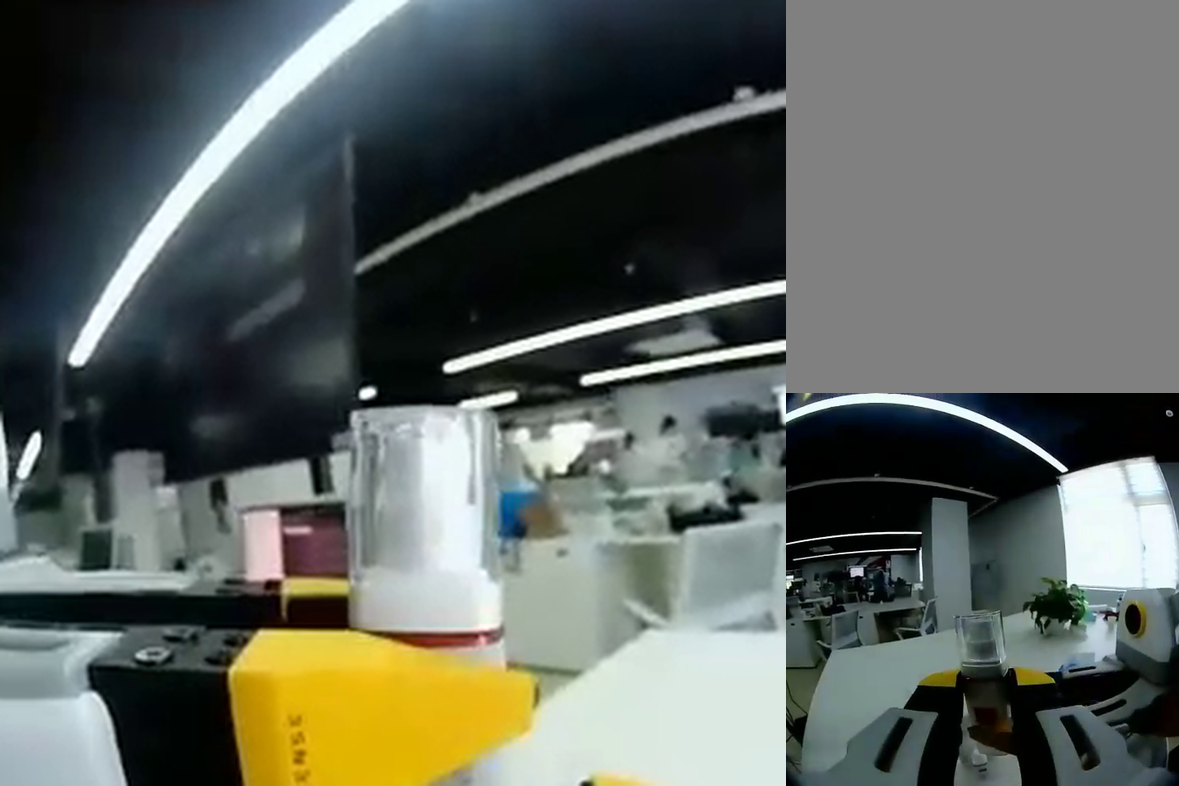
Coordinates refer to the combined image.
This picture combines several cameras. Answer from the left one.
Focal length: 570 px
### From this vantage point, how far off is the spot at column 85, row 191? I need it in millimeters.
I'd say 2530mm.

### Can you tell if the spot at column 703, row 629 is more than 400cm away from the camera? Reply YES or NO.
NO.

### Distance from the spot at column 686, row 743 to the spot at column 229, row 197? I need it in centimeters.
Estimated: 310.8cm.

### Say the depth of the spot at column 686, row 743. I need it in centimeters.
55.9cm or so.

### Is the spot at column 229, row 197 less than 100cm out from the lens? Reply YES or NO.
NO.

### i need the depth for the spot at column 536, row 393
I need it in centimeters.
Roughly 564.0cm.

